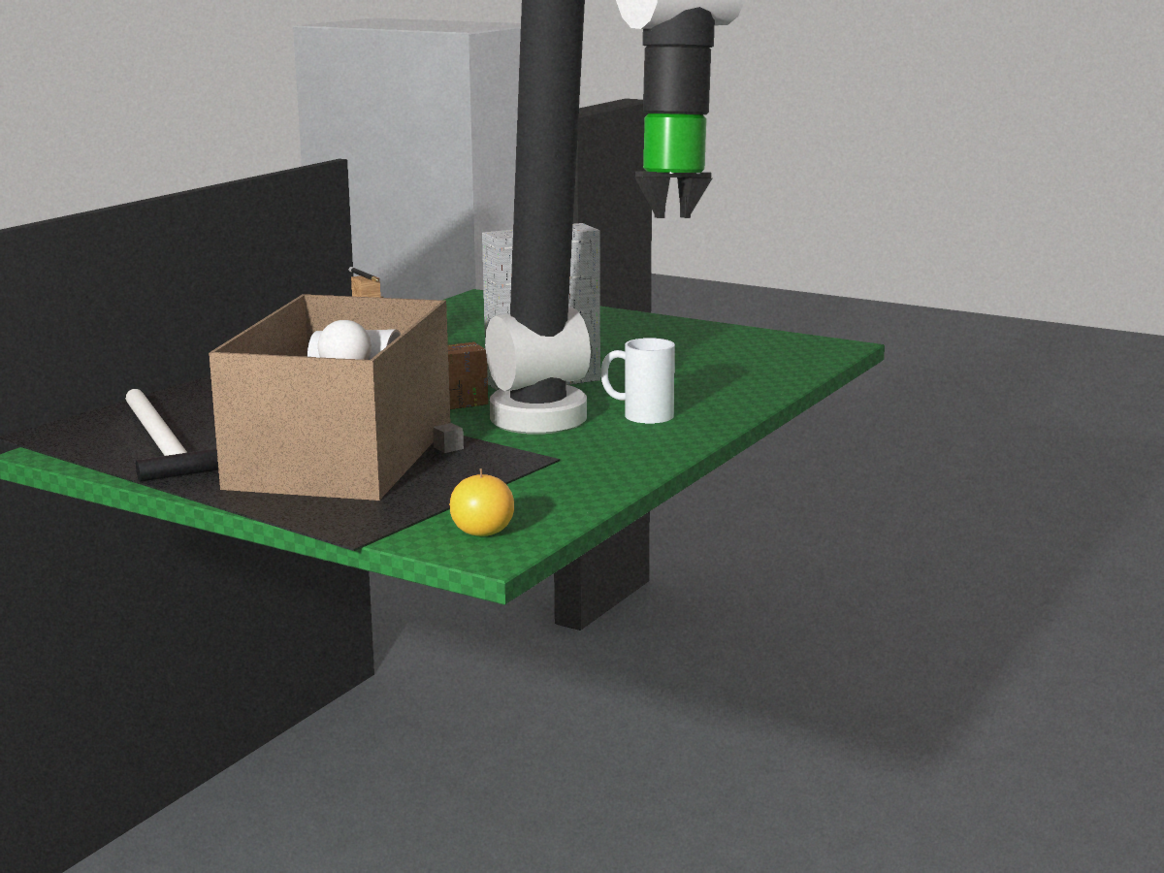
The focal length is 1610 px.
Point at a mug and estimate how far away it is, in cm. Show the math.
Location: (645, 379)
Edge pixels: (636, 421), (638, 338)
Apparent size = sqrt((638 - 636)^2 + (421 - 338)^2) = 83 px
Actual size ≈ 11.6 cm
Depth = focal length * actual size / apparent size = 1610 * 11.6 / 83 = 225.0 cm
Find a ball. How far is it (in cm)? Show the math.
Location: (344, 340)
Edge pixels: (319, 338), (370, 340)
Apparent size = sqrt((370 - 319)^2 + (340 - 338)^2) = 51 px
Actual size ≈ 6.2 cm
Depth = focal length * actual size / apparent size = 1610 * 6.2 / 51 = 195.7 cm
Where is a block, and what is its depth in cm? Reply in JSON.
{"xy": [365, 287], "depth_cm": 231.9}
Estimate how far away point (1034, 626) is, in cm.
356.6
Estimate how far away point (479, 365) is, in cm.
224.0
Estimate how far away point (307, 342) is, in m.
2.175
